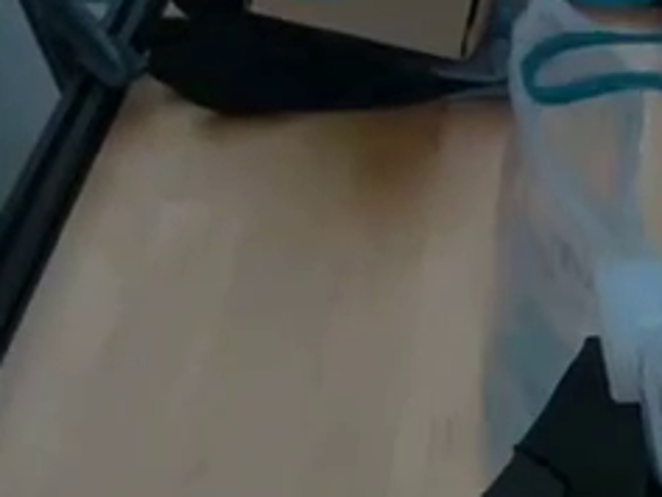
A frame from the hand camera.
Which lies at the greater depth: the spot at pixel (308, 132) or the spot at pixel (224, 467)? Answer in a sentence. -> Ranking the spot at pixel (308, 132) and the spot at pixel (224, 467) by depth, the farther comes out as the spot at pixel (308, 132).
how far away is the spot at pixel (624, 344) from the spot at pixel (224, 467)
Measure in inches. Round it. Answer in a sentence. -> The 3D distance between the spot at pixel (224, 467) and the spot at pixel (624, 344) comes to 12 in.
For this image, determine the depth of the spot at pixel (400, 400). Measure in inches. Round it. Answer in a sentence. -> The range from the camera to the spot at pixel (400, 400) is 15 in.
Compute the depth of the spot at pixel (624, 344) in camera coordinates. Measure in inches. Round it. Answer in a sentence. -> The distance from the camera to the spot at pixel (624, 344) is 4 in.
Estimate how far from the lens the spot at pixel (400, 414) is. Measure in inches. Round it. Answer in a sentence. -> The camera depth at the spot at pixel (400, 414) is 15 in.
What's the depth of the spot at pixel (317, 275) in this frame, in inches? Round it. Answer in a sentence. -> Relative to the camera, the spot at pixel (317, 275) sits at a depth of 17 in.
depth of the spot at pixel (224, 473)
Measure in inches. Round it. Answer in a sentence. -> In camera coordinates, the spot at pixel (224, 473) has a depth of 15 in.
